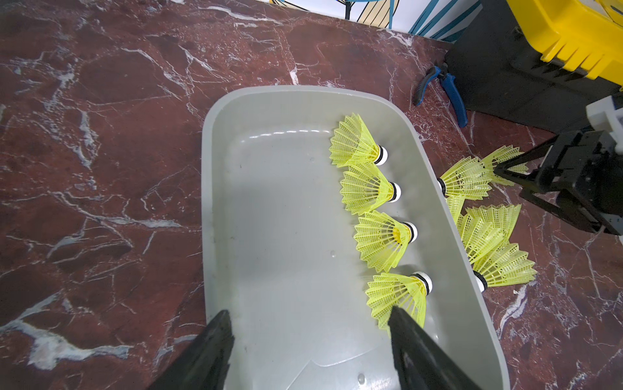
> The surface at (123, 328) vs the surface at (391, 372): is the first one farther from the camera?
No.
> The surface at (452, 271) vs the surface at (297, 79): is the first one farther from the camera?
No.
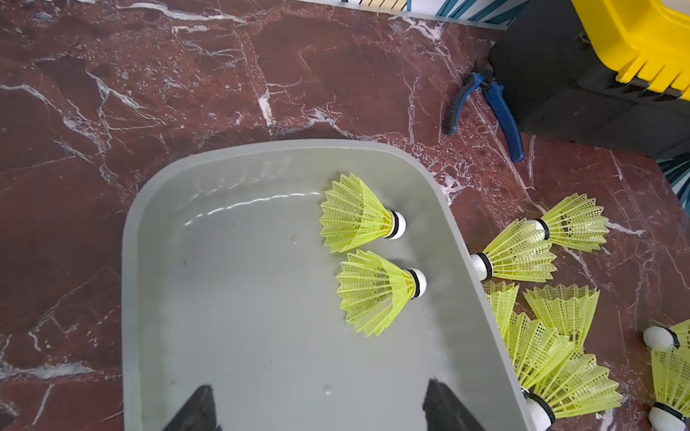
> The surface at (536, 209) vs the surface at (96, 371): is the first one farther from the camera?
Yes.
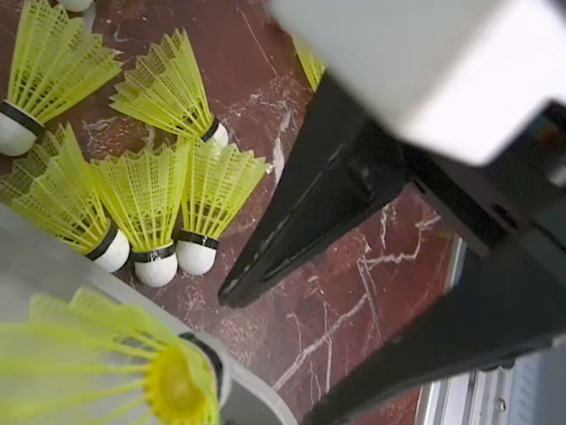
> The surface at (210, 7) vs the surface at (347, 408): is the first one farther from the camera?
Yes.
